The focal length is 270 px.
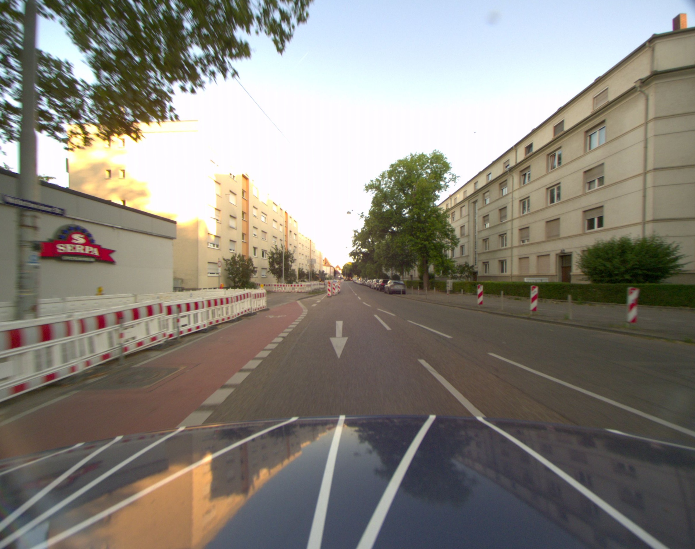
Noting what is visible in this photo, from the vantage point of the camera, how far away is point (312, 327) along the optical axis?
9623mm

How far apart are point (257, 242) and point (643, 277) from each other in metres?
36.4

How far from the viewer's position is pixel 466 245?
133 ft

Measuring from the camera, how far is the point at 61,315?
643 cm

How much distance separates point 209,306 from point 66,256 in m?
4.61

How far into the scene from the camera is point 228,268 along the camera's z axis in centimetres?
2895

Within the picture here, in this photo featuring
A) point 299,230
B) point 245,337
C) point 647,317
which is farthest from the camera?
point 299,230

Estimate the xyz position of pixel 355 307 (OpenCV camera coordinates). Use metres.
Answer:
(0.48, 2.04, 16.60)

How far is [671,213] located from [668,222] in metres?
0.59

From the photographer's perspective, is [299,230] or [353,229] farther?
[353,229]

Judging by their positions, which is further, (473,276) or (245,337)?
(473,276)

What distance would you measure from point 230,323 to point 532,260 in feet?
91.7

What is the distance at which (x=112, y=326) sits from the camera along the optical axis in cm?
502

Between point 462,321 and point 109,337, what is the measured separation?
10568 millimetres

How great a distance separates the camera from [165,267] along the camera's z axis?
12684 mm

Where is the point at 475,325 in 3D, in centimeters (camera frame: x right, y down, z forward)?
(452, 181, 952)

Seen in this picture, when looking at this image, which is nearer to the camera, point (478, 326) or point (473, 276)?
point (478, 326)

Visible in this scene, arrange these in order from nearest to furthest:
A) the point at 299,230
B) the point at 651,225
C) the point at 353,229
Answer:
1. the point at 651,225
2. the point at 299,230
3. the point at 353,229

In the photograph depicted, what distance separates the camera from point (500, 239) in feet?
105

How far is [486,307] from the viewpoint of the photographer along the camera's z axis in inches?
590

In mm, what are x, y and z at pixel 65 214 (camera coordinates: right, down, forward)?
(-9036, -1906, 8410)

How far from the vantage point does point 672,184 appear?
1603cm

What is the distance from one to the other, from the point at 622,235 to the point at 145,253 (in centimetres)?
2774
